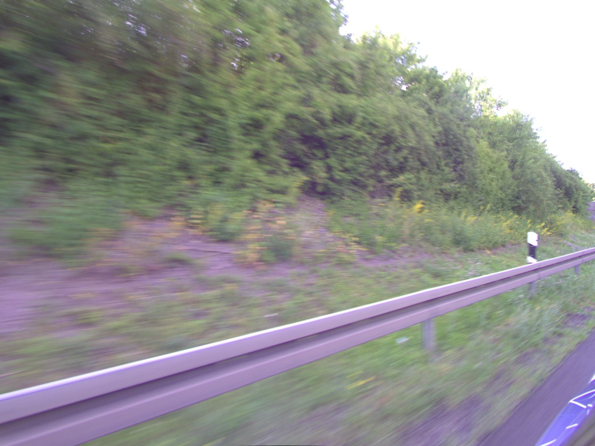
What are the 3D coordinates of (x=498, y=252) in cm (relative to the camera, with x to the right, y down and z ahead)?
(677, 96, 1269)

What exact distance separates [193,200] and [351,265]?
3231 millimetres

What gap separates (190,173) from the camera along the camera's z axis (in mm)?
7205

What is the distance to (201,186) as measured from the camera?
685 cm

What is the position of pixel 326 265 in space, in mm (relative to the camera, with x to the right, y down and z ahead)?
(544, 776, 6952)

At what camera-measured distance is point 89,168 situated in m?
5.75

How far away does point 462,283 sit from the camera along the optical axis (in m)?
7.89

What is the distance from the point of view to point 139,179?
593cm

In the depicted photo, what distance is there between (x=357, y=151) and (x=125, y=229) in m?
7.00

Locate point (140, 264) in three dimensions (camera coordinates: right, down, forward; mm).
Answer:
(-2103, 529, 4866)

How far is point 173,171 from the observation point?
651 cm

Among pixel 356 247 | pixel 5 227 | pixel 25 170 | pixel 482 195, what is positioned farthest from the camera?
pixel 482 195

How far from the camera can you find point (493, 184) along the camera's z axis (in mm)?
16606

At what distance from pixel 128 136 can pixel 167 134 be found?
0.73 meters

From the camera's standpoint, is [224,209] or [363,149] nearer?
[224,209]

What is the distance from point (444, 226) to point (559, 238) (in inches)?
467

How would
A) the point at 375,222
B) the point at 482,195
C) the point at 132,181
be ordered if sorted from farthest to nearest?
the point at 482,195
the point at 375,222
the point at 132,181

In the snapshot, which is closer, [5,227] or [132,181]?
[5,227]

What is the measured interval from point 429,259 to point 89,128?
7.90 metres

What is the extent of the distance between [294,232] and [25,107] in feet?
16.0

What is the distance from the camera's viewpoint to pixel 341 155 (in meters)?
10.1

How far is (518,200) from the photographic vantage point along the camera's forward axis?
18.9 metres
